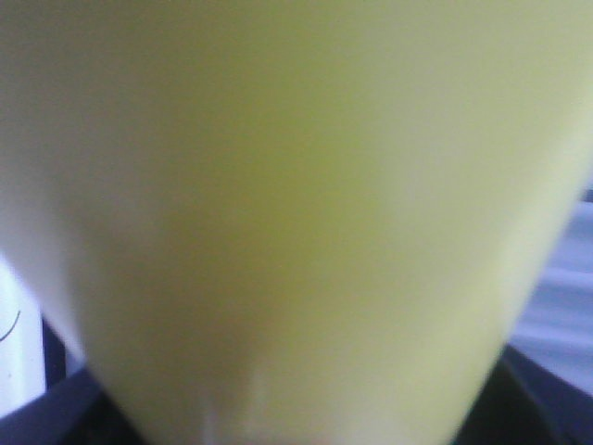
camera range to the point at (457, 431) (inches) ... 3.2
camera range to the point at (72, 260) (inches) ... 2.5
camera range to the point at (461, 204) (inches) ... 2.4
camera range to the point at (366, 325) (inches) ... 2.5
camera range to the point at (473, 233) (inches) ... 2.5
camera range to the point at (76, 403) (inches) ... 2.6
